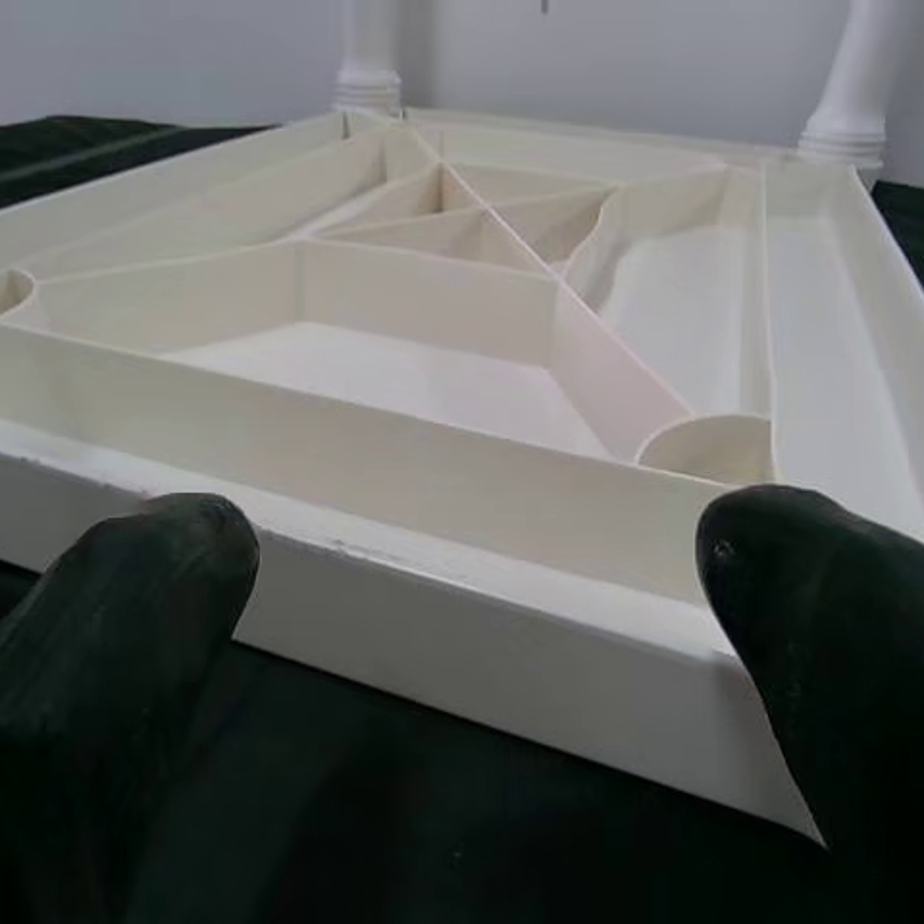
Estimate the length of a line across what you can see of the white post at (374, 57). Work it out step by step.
Actual size ~ 3.7 cm
Edges: (343, 57), (395, 57)
Size in pixels = 395 - 343 = 52 px
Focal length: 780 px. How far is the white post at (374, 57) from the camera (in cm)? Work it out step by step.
Depth = focal length * actual size / size in pixels = 780 * 3.7 / 52 = 55.5 cm
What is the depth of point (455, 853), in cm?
12.6
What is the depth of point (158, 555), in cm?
7.7
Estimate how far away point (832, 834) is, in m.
0.07
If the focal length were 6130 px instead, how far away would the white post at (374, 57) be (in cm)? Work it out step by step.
Depth = focal length * actual size / size in pixels = 6130 * 3.7 / 52 = 436.2 cm
